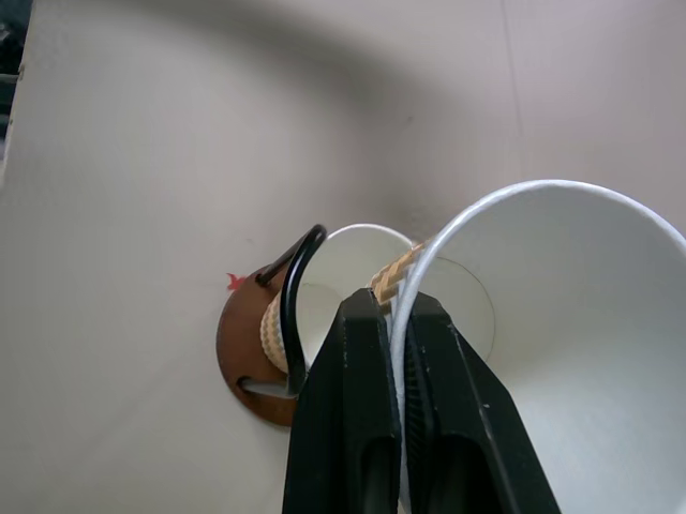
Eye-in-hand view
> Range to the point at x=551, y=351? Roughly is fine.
About 117 mm.
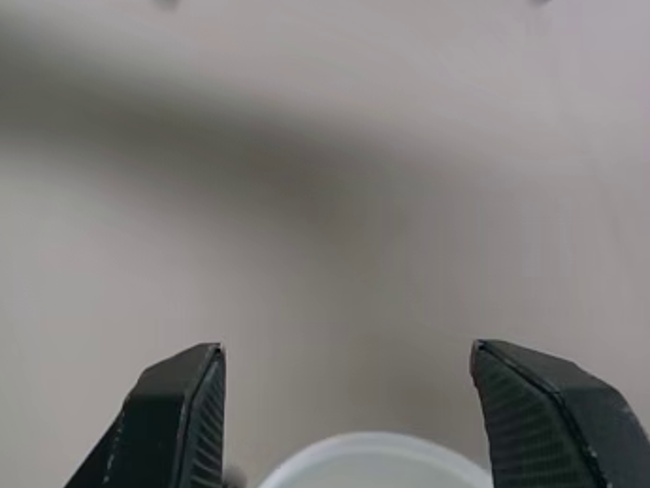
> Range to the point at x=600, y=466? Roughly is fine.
About 67 mm.
